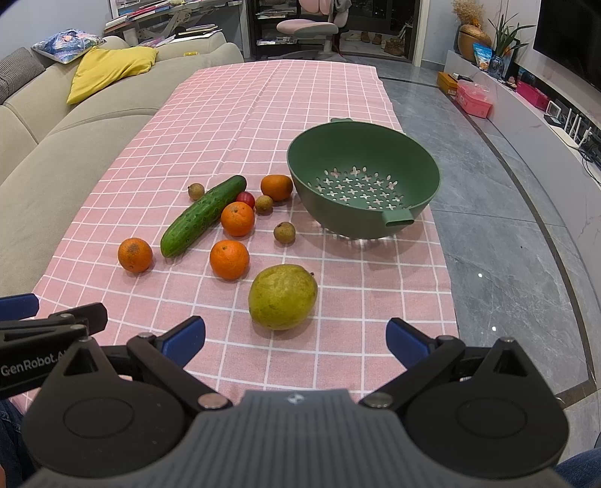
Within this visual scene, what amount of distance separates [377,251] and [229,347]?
205 mm

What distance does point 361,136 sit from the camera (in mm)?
391

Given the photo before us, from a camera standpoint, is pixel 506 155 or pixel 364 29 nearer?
pixel 506 155

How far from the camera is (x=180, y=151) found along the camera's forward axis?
0.496 m

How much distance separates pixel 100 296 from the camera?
12.17 inches

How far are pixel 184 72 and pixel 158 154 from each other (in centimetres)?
67.8

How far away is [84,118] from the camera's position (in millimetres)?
714

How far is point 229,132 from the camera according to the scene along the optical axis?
1.727 feet

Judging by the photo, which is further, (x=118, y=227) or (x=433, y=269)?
(x=118, y=227)

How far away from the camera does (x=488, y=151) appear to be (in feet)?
4.006

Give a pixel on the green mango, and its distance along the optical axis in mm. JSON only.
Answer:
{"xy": [283, 297], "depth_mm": 246}

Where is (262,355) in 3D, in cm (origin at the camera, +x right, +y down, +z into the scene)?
(-3.4, 10.1, 26.9)

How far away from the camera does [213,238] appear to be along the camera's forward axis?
36.1cm

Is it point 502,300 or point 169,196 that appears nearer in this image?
point 169,196

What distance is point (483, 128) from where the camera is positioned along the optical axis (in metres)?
1.398

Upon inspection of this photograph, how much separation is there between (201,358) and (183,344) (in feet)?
0.607

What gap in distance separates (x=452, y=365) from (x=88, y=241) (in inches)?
19.32

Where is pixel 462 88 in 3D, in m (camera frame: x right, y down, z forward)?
(1.184, -1.176, 1.486)
